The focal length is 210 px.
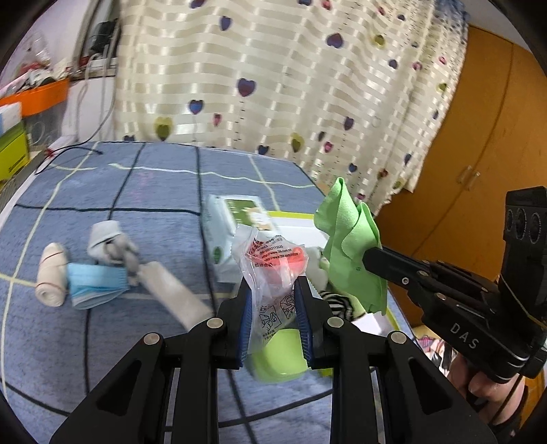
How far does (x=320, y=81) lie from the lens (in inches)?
22.67

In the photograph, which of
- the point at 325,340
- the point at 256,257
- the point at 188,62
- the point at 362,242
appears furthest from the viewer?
the point at 188,62

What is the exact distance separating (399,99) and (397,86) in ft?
0.185

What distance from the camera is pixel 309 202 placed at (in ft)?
1.716

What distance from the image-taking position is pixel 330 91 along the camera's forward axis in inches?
23.15

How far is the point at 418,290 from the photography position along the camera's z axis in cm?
10.4

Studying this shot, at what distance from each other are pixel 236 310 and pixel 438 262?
6.51 inches

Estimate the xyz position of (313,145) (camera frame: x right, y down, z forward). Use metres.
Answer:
(0.157, -0.316, 0.739)

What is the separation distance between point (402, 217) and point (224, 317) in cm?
112.7

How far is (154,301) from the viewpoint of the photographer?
8.40 inches

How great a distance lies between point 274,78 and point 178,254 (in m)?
0.580

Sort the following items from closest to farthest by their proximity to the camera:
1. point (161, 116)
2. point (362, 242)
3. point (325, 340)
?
point (325, 340) → point (362, 242) → point (161, 116)

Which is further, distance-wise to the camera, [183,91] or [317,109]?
[317,109]

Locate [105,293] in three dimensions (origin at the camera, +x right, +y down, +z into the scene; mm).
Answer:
(-189, 74, 175)

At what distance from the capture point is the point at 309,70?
546mm

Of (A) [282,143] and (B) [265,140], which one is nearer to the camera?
(B) [265,140]

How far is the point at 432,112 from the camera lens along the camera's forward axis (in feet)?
2.144

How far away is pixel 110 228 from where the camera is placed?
0.206 metres

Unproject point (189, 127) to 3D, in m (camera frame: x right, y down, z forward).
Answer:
(-0.242, -0.298, 0.528)

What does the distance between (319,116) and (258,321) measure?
72.7 cm

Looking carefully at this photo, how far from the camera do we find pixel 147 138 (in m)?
0.509

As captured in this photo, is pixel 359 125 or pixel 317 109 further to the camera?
pixel 359 125

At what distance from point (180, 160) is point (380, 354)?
1.781ft
